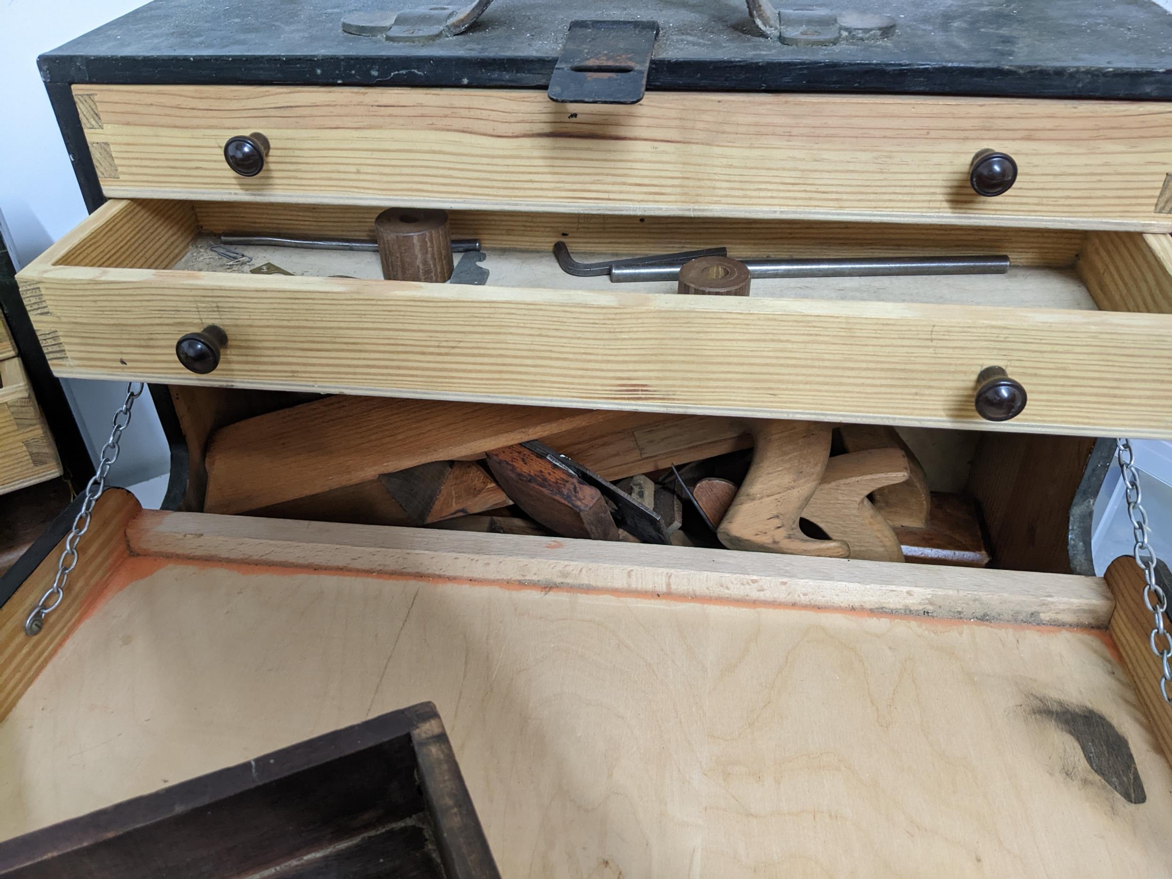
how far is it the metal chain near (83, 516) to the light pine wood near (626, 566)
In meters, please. 0.275 meters
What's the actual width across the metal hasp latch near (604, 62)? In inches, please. 2.1 inches
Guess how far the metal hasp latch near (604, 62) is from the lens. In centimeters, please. 51.6 centimeters
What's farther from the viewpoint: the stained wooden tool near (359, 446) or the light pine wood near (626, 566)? The stained wooden tool
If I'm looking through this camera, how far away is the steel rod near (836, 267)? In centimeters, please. 62.5 centimeters
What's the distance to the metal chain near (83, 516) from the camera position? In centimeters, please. 58.9 centimeters
